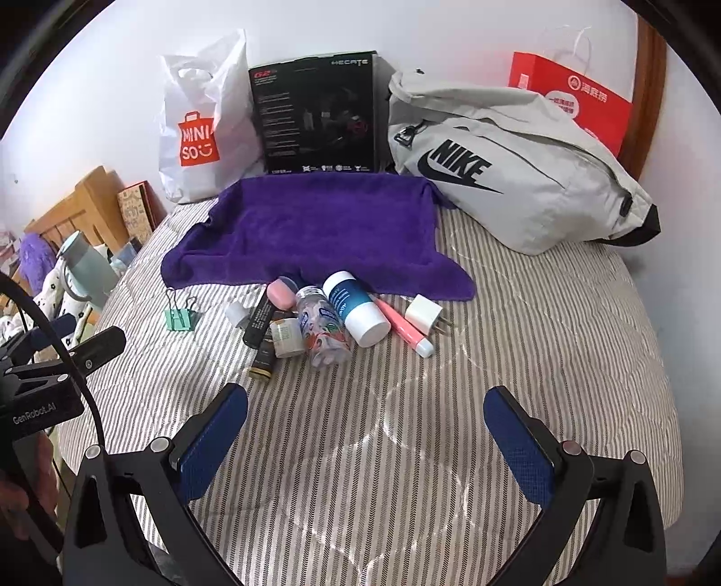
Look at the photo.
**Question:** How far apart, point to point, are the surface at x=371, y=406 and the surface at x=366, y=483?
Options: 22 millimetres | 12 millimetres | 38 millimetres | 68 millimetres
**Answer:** 68 millimetres

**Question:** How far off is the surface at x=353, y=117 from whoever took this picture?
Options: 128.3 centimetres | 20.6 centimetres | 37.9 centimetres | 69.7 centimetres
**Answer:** 37.9 centimetres

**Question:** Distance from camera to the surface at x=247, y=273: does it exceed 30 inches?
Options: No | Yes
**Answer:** No

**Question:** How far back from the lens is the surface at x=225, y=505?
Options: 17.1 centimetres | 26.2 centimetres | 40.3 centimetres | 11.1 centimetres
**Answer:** 17.1 centimetres

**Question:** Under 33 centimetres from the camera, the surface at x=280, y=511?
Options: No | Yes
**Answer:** Yes

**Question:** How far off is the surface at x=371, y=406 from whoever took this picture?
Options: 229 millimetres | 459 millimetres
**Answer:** 229 millimetres

